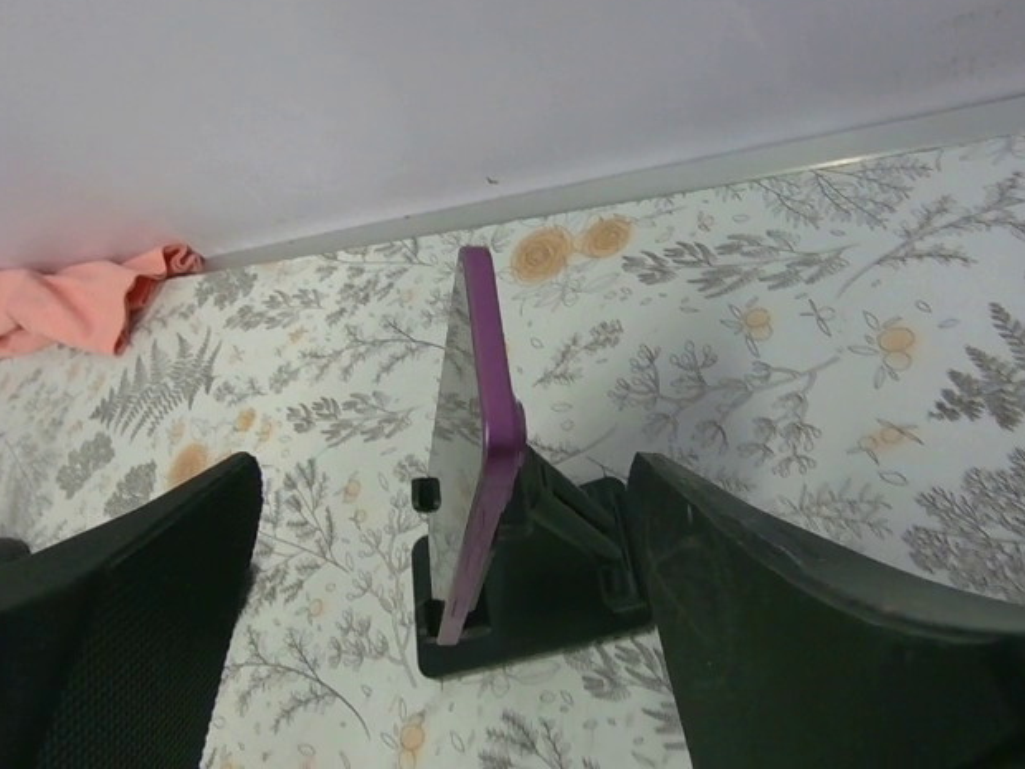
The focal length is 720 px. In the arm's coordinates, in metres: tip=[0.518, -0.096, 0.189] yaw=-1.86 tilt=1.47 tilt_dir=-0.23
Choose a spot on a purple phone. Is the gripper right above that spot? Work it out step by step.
Purple phone: at (480, 425)
Spot straight below the gripper: (493, 503)
Error right in the picture ≈ 0.003 m
Error up in the picture ≈ 0.015 m
Picture right, in the arm's axes = (cos(yaw), sin(yaw)) = (cos(-1.86), sin(-1.86)) = (-0.285, -0.958)
Picture up, in the arm's axes = (-sin(yaw), cos(yaw)) = (0.958, -0.285)
Move = error right · picture right + error up · picture up = 0.003 · (-0.285, -0.958) + 0.015 · (0.958, -0.285) = (0.014, -0.007) m
New position = tip + move = (0.518, -0.096) + (0.014, -0.007) = (0.532, -0.103) m
Distance to move = √(0.014² + (-0.007)²) = 0.016 m
Lined up (within 0.02 m)? 0.016 < 0.02, so yes
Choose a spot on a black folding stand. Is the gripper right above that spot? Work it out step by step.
Black folding stand: at (562, 599)
Spot straight below the gripper: (493, 503)
Error right in the picture ≈ -0.048 m (measured in the arm's xy plane; from this camera angle, the point appears right of the landing spot)
Error up in the picture ≈ 0.025 m (measured in the arm's xy plane; from this camera angle, the point appears below the landing spot)
Picture right, in the arm's axes = (cos(yaw), sin(yaw)) = (cos(-1.86), sin(-1.86)) = (-0.285, -0.958)
Picture up, in the arm's axes = (-sin(yaw), cos(yaw)) = (0.958, -0.285)
Move = error right · picture right + error up · picture up = -0.048 · (-0.285, -0.958) + 0.025 · (0.958, -0.285) = (0.038, 0.039) m
New position = tip + move = (0.518, -0.096) + (0.038, 0.039) = (0.556, -0.057) m
Distance to move = √(0.038² + 0.039²) = 0.054 m
Lined up (within 0.02 m)? 0.054 ≥ 0.02, so no
